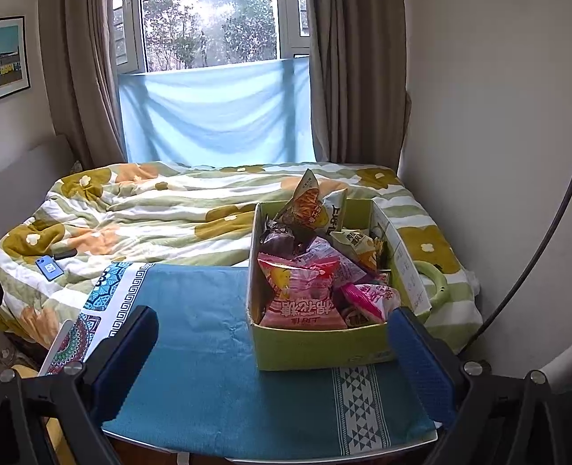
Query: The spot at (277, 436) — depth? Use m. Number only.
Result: 0.280
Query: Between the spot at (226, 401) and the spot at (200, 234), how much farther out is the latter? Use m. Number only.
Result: 0.587
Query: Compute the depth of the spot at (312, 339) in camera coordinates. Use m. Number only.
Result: 0.302
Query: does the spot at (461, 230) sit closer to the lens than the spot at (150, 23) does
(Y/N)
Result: Y.
